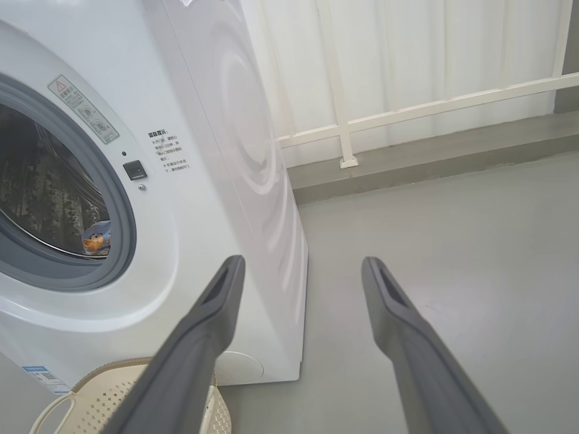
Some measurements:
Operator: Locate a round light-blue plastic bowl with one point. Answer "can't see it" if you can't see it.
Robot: can't see it
Operator: So how far is the white railing at [451, 99] from the spot at pixel [345, 167] (centimetres)? Round it. Just the number. Answer "can't see it" if you can't see it.
Robot: 48
